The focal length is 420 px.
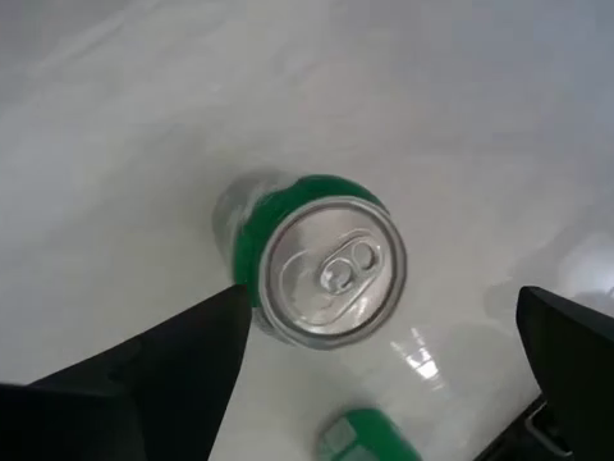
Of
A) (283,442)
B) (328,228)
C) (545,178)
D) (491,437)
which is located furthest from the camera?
(491,437)

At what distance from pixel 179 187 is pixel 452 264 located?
20.1 centimetres

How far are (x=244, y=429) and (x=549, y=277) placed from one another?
27.6 cm

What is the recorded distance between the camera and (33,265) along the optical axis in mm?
224

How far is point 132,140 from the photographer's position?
8.96 inches

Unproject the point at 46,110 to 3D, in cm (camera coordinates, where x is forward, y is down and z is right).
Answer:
(21.3, -6.0, -12.9)

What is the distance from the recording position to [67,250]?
228 mm

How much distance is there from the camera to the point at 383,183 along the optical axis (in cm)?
27.8

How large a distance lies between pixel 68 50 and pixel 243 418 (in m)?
0.237

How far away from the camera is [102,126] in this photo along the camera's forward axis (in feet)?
0.729

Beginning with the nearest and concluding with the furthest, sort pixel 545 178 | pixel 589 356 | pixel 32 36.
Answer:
pixel 589 356 → pixel 32 36 → pixel 545 178

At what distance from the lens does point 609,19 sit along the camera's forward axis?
312 mm

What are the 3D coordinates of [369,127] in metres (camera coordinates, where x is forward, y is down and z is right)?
(0.268, -0.067, 0.041)

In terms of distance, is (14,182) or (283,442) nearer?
(14,182)

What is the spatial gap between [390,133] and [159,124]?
5.62 inches

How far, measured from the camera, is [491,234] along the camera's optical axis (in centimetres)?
31.6

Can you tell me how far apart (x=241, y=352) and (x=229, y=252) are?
15.8 centimetres

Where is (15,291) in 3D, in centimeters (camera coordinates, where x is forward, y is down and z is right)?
(22.4, 3.2, -15.2)

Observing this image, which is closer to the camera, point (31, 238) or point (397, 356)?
point (31, 238)

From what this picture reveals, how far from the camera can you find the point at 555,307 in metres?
0.085

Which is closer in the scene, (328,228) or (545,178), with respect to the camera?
(328,228)

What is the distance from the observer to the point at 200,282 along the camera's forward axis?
252mm

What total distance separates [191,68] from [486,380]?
12.88 inches
